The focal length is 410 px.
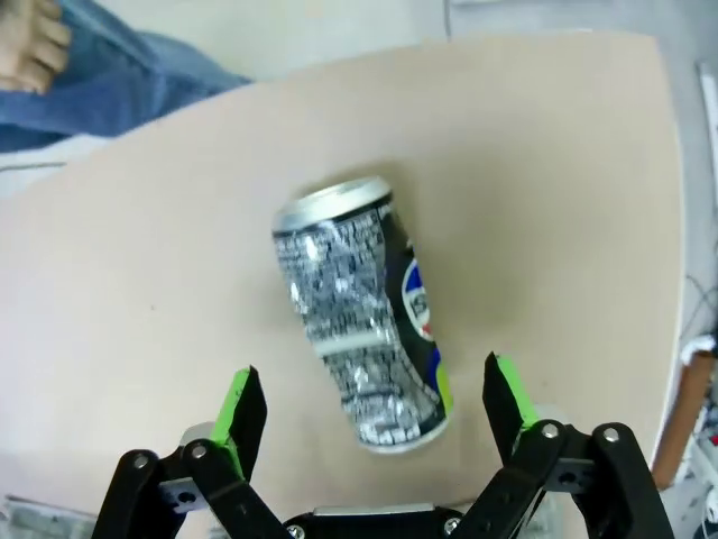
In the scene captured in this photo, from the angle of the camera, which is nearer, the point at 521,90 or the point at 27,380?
the point at 521,90

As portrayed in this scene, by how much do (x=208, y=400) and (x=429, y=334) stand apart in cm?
14.6

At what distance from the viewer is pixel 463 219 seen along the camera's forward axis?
189 mm

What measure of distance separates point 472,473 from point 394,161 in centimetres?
19.6

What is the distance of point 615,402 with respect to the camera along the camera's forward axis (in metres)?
0.21

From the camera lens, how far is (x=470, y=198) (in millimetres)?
186

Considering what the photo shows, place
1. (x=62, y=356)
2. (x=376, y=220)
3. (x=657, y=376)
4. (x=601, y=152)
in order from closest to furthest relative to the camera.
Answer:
(x=376, y=220) < (x=601, y=152) < (x=657, y=376) < (x=62, y=356)

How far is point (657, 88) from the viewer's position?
0.16 metres

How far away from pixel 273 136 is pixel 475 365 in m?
0.16

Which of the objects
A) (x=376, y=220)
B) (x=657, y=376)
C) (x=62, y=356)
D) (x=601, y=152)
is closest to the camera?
(x=376, y=220)

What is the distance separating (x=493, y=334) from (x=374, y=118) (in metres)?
0.12

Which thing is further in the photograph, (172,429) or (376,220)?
(172,429)

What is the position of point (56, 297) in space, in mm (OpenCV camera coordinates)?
(-201, 13, 221)

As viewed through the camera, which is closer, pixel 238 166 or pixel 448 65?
pixel 448 65

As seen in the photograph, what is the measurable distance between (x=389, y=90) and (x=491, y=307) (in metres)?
0.12

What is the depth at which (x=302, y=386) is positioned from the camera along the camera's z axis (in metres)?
0.22

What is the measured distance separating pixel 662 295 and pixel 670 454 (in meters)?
1.67

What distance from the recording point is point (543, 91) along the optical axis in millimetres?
167

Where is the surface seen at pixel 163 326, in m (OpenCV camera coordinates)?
(-0.114, 0.028, 0.219)

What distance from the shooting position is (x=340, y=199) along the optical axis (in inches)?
5.84

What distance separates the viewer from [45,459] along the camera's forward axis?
282 mm

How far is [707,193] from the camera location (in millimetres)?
931

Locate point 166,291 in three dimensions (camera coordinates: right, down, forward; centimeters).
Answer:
(-10.7, 0.8, 21.2)
